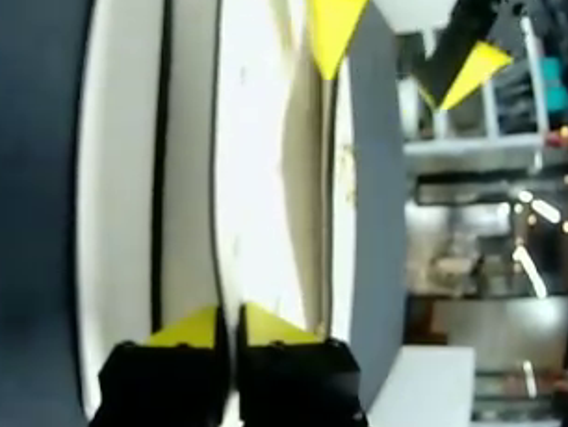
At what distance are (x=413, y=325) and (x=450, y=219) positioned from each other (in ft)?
4.20

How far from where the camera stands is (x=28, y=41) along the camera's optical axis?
0.09m

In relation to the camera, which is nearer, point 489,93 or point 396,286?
point 396,286

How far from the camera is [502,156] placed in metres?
2.33

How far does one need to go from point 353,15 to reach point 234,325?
104 millimetres

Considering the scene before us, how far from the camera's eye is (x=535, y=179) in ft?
8.57

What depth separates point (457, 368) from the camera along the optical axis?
0.60 meters

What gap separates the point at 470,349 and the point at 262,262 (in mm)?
690

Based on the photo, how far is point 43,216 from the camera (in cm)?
10.4

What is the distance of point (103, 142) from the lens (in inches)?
4.72

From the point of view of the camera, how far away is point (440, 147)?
2.23m

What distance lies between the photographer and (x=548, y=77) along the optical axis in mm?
1975

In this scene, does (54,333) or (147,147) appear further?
(147,147)

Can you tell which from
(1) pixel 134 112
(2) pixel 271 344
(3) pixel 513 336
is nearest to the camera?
(2) pixel 271 344

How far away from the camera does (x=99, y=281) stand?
0.394 ft

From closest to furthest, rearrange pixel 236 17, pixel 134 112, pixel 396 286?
pixel 236 17
pixel 134 112
pixel 396 286

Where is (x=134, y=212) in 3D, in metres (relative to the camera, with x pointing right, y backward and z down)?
(-0.051, -0.130, 0.001)

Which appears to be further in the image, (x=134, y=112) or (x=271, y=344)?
(x=134, y=112)

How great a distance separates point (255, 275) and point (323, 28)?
0.279ft

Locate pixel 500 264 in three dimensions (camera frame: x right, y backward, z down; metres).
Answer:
(2.229, -3.613, 0.590)

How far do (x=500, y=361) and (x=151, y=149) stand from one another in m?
4.50

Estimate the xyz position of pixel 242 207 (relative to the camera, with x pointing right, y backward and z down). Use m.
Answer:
(-0.012, -0.110, -0.002)

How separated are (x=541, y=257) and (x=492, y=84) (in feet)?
7.13
